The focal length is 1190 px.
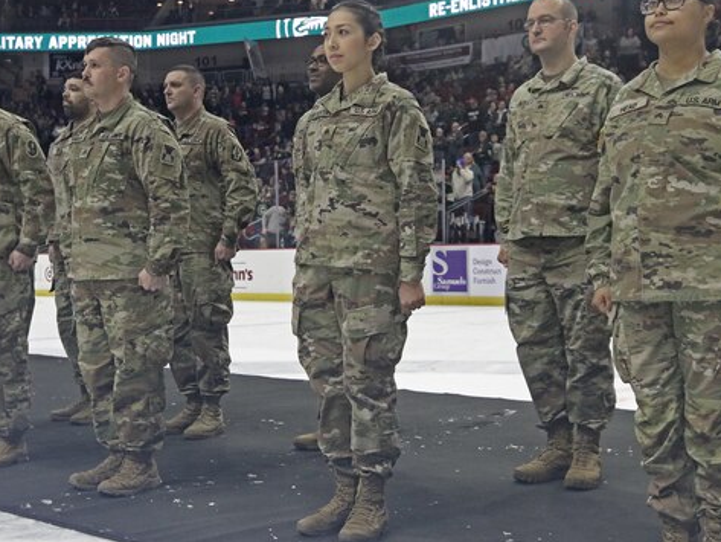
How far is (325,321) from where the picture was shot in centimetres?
423

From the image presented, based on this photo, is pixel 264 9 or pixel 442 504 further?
pixel 264 9

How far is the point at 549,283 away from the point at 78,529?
81.0 inches

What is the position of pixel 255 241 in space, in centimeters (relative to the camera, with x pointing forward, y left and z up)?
(1862, 165, 45)

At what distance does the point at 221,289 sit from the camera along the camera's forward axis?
21.3 ft

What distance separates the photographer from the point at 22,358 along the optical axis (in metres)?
5.54

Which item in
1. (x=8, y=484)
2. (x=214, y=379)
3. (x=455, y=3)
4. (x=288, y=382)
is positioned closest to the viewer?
(x=8, y=484)

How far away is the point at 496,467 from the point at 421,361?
14.9 ft

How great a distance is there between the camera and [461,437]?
5.99 metres

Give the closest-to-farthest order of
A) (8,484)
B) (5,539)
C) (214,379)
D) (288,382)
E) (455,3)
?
1. (5,539)
2. (8,484)
3. (214,379)
4. (288,382)
5. (455,3)

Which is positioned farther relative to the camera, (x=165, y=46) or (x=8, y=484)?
(x=165, y=46)

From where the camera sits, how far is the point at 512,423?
638 centimetres

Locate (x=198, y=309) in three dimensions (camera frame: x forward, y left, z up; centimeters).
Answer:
(647, 88, -21)

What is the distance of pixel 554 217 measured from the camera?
15.7 ft

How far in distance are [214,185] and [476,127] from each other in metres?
16.3

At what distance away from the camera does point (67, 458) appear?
18.4ft

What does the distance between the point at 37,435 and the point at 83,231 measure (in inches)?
73.4

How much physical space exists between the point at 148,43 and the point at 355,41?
2939cm

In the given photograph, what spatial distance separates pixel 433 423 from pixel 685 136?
3338mm

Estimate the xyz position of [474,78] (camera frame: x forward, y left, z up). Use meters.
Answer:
(28.01, -2.69, 4.52)

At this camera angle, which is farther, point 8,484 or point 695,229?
point 8,484

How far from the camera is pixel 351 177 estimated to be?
4.16m

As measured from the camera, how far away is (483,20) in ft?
102
